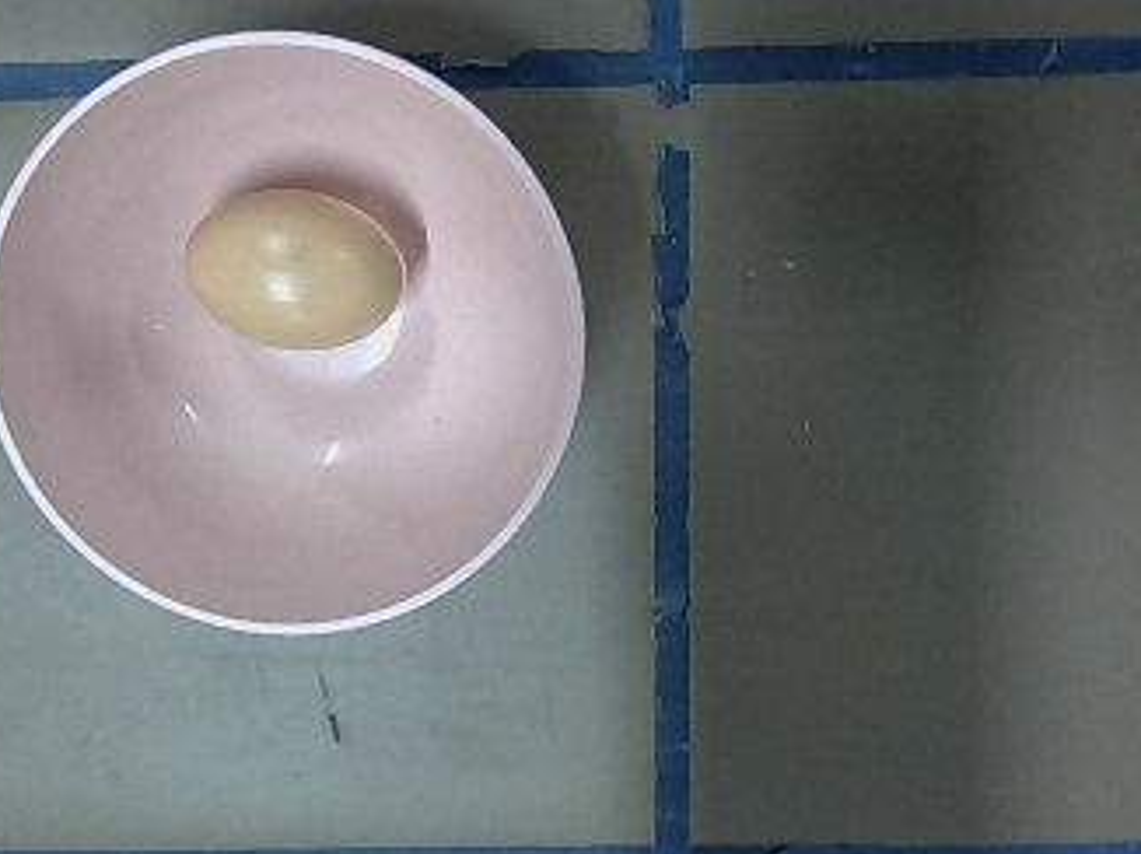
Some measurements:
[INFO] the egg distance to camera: 42cm
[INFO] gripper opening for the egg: 6cm
